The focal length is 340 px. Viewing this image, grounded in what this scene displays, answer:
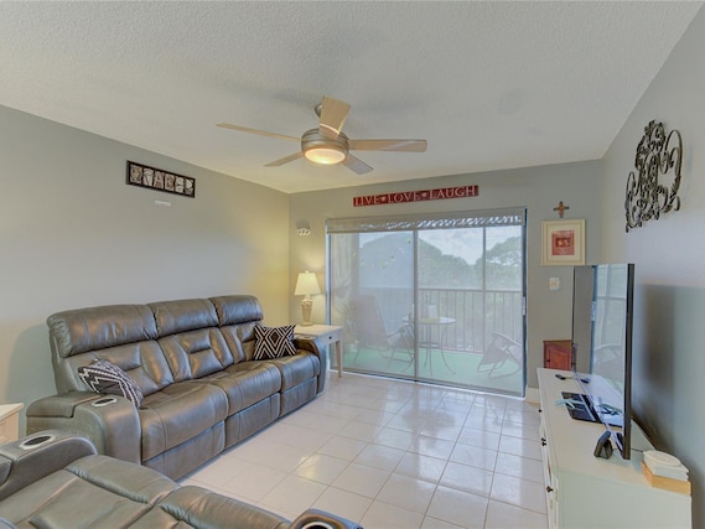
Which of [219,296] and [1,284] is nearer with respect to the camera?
[1,284]

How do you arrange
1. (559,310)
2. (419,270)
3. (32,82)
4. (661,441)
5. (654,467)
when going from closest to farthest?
(654,467) < (661,441) < (32,82) < (559,310) < (419,270)

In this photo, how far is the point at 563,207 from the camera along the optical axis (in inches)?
135

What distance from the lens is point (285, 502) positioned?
2.07 m

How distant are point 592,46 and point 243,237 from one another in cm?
380

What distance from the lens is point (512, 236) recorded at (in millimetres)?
3718

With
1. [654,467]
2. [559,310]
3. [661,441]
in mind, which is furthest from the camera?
[559,310]

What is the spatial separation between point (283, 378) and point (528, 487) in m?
2.07

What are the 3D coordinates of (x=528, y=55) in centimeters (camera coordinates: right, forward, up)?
(90, 168, 106)

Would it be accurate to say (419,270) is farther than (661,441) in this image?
Yes

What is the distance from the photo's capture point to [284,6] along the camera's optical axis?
1.42 m

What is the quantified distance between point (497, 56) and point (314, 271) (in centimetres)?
365

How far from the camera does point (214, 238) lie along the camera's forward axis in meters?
3.96

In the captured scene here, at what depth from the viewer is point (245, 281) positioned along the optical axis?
436cm

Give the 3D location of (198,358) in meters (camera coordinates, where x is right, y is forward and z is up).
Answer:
(-1.37, 3.10, -0.85)

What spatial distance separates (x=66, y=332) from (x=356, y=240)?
311 centimetres

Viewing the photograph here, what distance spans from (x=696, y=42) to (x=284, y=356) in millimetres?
3583

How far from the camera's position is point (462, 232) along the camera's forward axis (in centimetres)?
396

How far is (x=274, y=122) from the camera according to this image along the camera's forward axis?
2.53 metres

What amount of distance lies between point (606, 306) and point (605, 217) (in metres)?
1.81

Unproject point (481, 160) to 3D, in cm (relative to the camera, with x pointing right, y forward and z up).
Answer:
(133, 341, 107)

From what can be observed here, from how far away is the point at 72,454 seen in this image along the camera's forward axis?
157cm

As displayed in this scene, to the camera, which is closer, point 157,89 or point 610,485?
point 610,485
